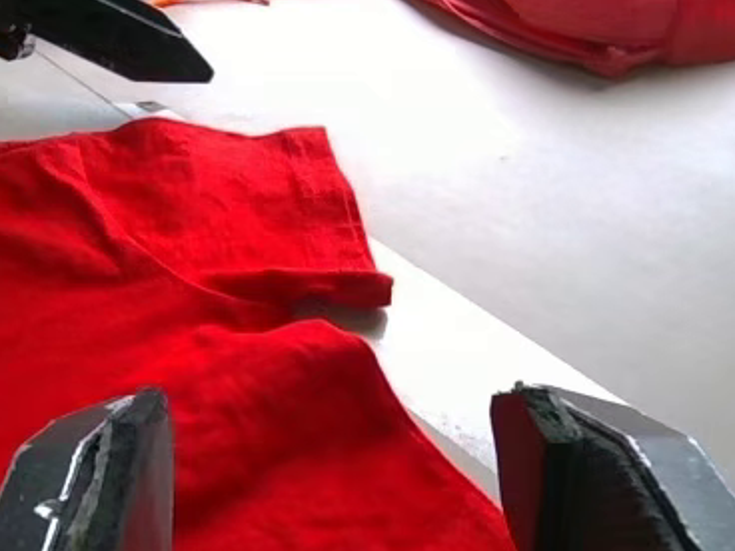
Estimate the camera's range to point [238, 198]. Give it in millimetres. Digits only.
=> 313
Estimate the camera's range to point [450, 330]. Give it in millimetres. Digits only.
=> 279
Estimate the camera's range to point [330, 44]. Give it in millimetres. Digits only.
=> 450
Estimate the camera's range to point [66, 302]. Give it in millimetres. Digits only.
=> 254
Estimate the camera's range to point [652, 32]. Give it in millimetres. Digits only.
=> 459
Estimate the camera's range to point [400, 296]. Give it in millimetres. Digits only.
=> 289
